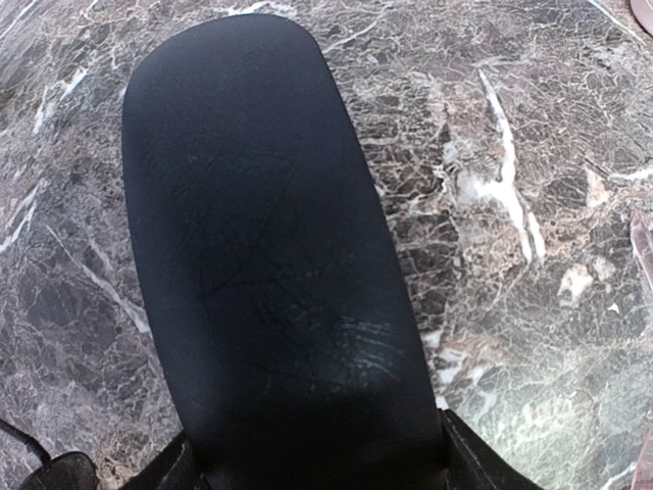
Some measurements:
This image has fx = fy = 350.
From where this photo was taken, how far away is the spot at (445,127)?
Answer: 109 millimeters.
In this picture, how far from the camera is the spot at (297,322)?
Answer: 76 millimeters.
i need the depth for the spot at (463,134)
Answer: 108 millimeters.
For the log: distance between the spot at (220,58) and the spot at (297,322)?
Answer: 73 millimeters.
